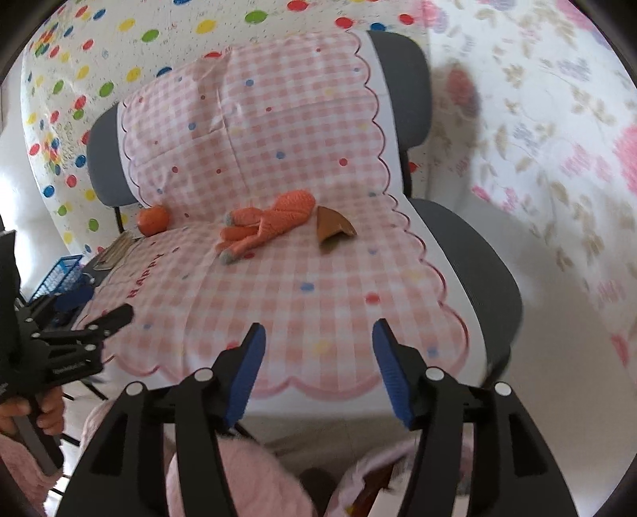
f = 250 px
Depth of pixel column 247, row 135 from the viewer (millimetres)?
387

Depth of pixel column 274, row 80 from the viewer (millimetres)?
341

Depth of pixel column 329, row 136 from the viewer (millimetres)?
396

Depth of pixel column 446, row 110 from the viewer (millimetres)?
506

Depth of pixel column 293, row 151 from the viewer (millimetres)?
413

